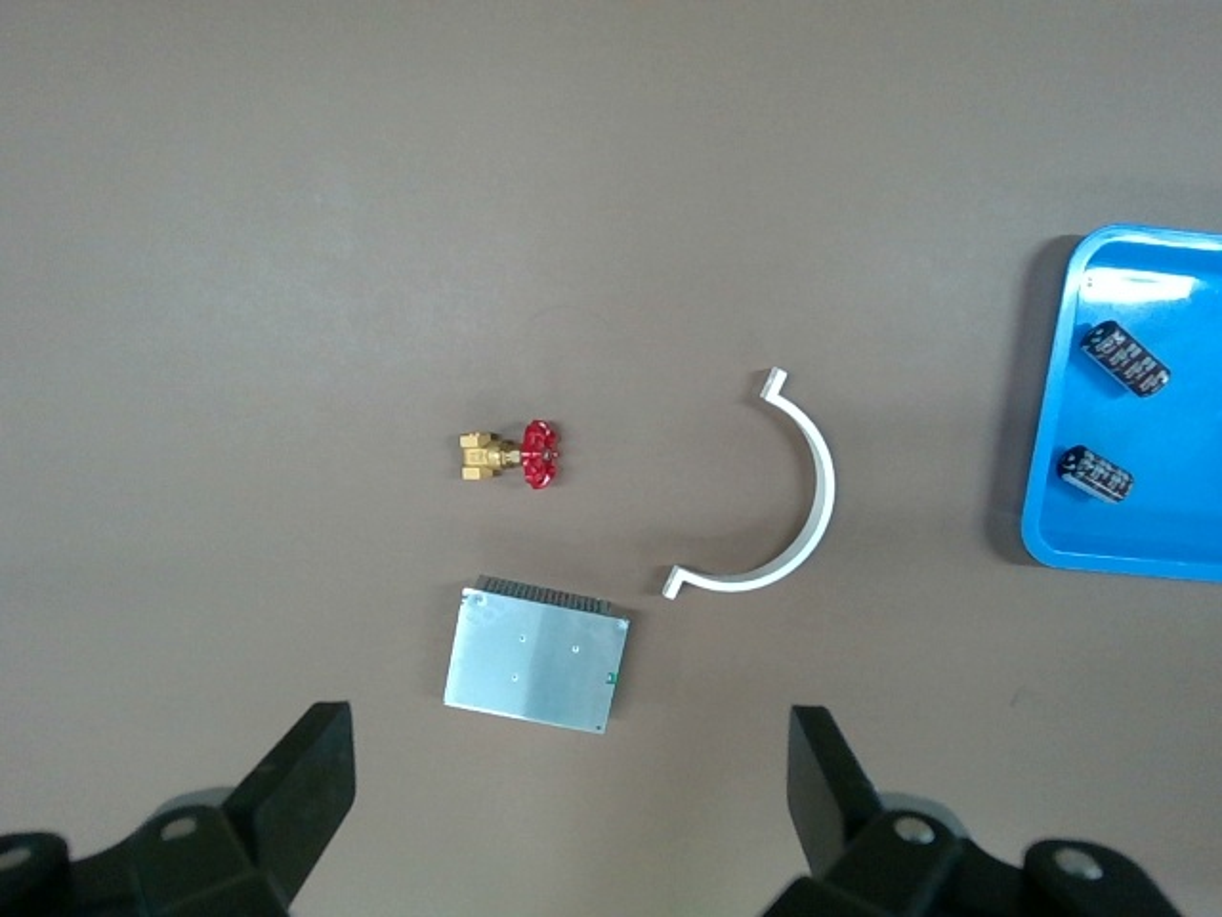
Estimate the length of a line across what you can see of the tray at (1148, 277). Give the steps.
Physical span ≈ 26.6 cm
Edges: (1121, 226), (1121, 572)
Apparent span = 572 − 226 = 346 px
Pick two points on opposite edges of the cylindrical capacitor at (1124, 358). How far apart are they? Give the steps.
Physical span ≈ 6.8 cm
Edges: (1093, 330), (1159, 388)
Apparent span = √((1159 − 1093)² + (388 − 330)²) = 88 px
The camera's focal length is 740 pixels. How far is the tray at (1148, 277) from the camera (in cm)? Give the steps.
Depth = focal length × physical span / apparent span = 740 × 26.6 / 346 = 56.9 cm
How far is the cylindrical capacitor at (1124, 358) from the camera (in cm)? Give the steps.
Depth = focal length × physical span / apparent span = 740 × 6.8 / 88 = 57.2 cm
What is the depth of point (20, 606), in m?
0.599
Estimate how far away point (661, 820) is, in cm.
63.8
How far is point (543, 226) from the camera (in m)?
0.563
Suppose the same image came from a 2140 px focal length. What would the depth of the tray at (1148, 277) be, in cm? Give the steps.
Depth = focal length × physical span / apparent span = 2140 × 26.6 / 346 = 164.5 cm
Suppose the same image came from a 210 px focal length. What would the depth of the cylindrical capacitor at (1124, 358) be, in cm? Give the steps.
Depth = focal length × physical span / apparent span = 210 × 6.8 / 88 = 16.2 cm
